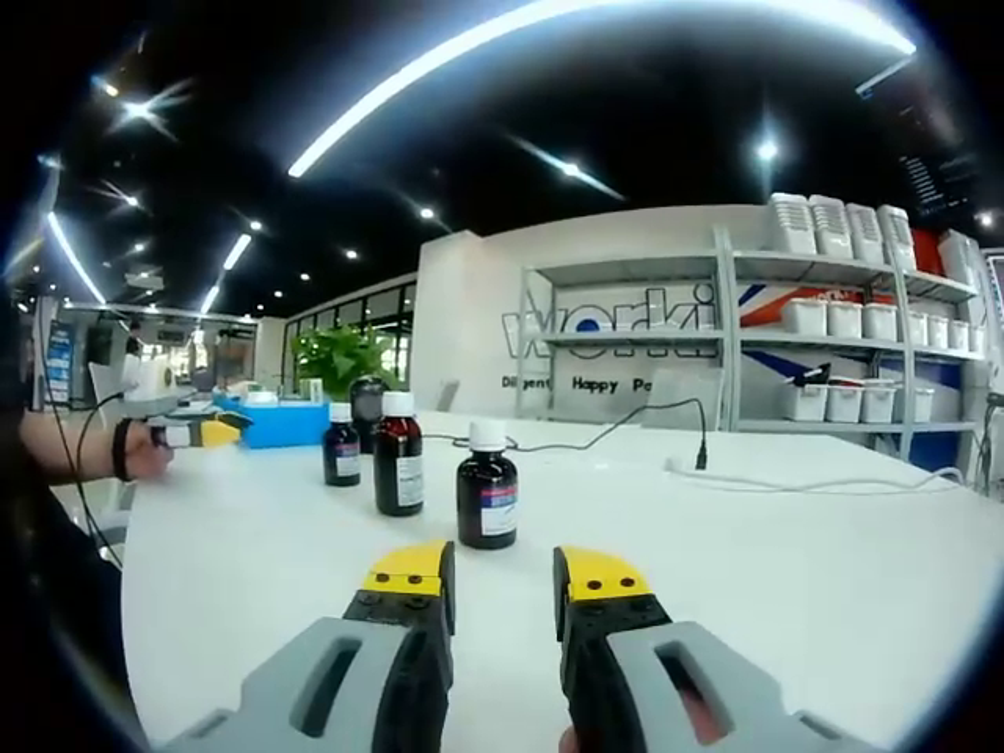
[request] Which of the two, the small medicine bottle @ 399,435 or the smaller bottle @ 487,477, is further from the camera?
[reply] The more distant is the small medicine bottle.
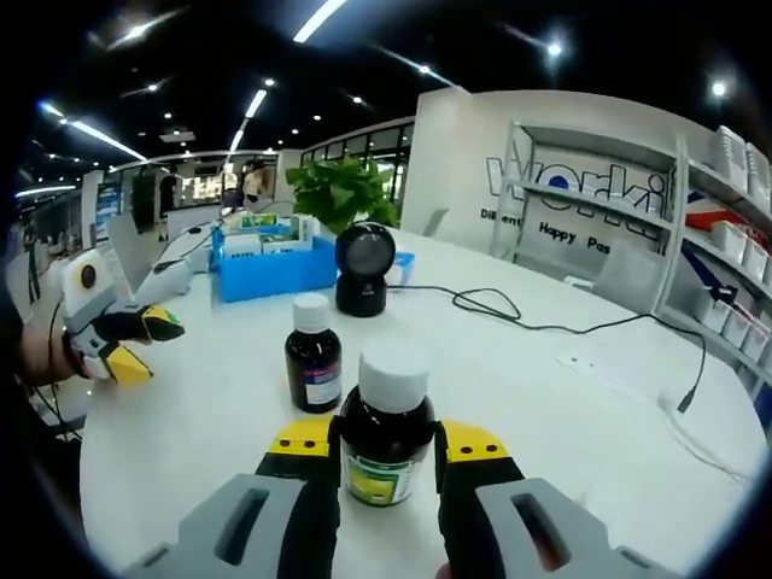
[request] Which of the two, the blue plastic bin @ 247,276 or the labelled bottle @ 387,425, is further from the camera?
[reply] The more distant is the blue plastic bin.
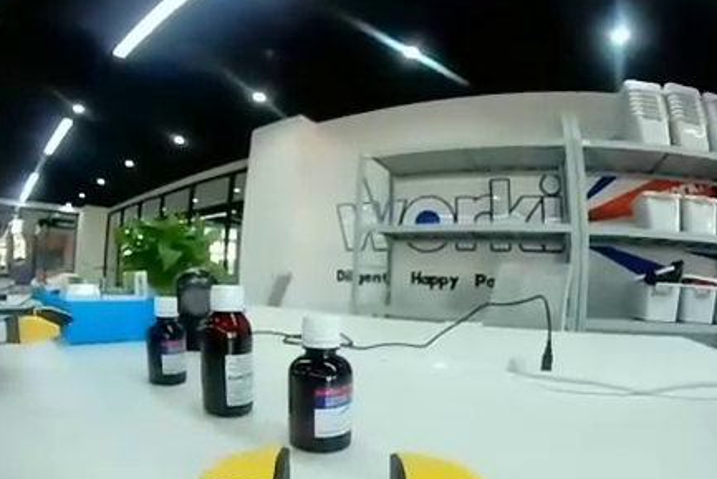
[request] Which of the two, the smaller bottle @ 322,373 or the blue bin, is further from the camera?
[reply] The more distant is the blue bin.
